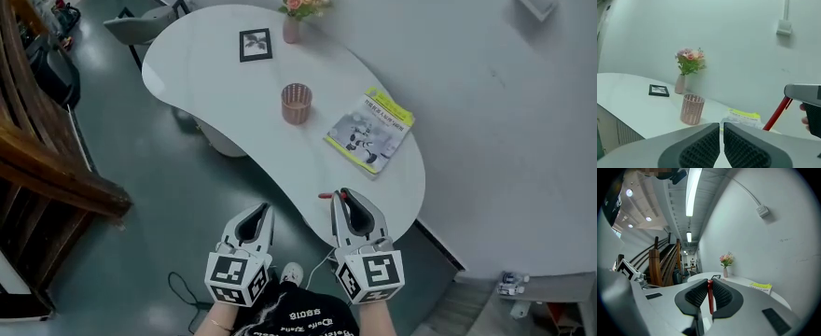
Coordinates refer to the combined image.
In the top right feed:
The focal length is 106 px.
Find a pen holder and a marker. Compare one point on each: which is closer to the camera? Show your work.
Pen holder: pixel (691, 110), depth ~ 37.7 cm
Marker: pixel (776, 114), depth ~ 17.1 cm
Comparison: 17.1 < 37.7
Closer to the camera: marker
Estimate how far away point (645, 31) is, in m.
1.028
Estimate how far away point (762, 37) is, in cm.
67.0
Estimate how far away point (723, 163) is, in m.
0.232
